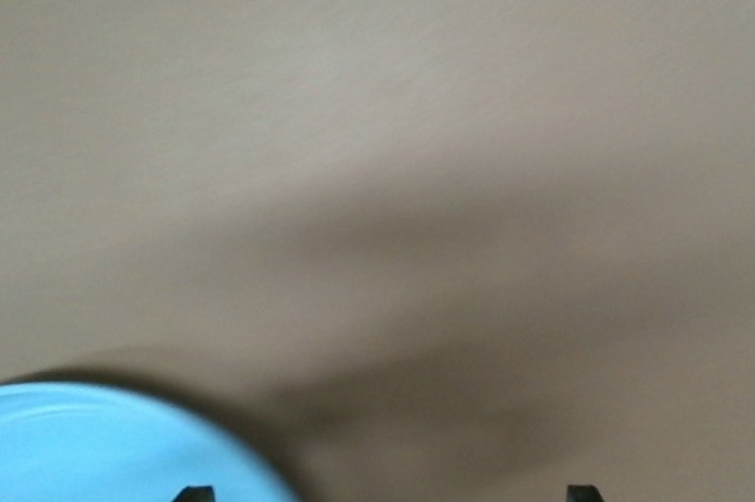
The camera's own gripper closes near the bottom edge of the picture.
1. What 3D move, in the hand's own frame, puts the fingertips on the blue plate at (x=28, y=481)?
Left by 0.154 metres, down by 0.029 metres, forward by 0.073 metres.
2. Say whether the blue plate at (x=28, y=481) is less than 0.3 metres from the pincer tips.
Yes.
